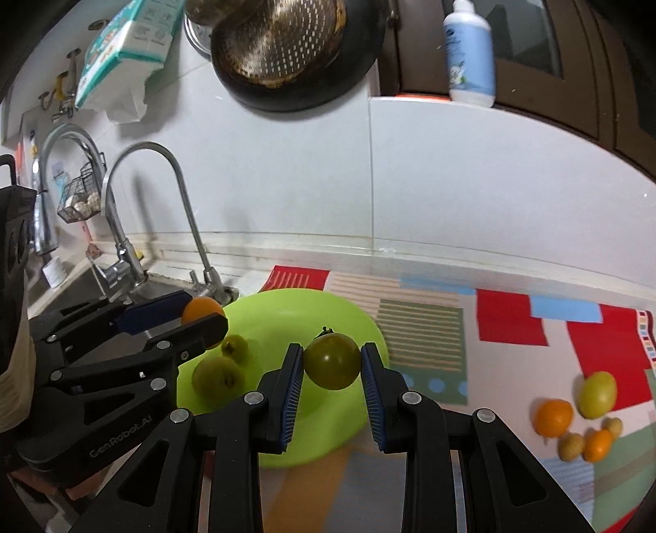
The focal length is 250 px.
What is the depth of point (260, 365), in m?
0.243
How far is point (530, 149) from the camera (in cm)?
19.5
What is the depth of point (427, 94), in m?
0.251
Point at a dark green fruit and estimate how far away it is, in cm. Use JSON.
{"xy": [233, 347], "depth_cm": 23.5}
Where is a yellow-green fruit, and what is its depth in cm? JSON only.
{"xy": [217, 378], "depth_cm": 18.3}
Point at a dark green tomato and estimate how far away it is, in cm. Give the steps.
Location: (331, 359)
Opposite edges: (312, 340), (353, 381)
Size in pixels = √((353 − 312)² + (381 − 340)²) = 58 px
True size ≈ 2.7 cm
Distance from the camera = focal length × true size / size in pixels = 250 × 2.7 / 58 = 11.6 cm
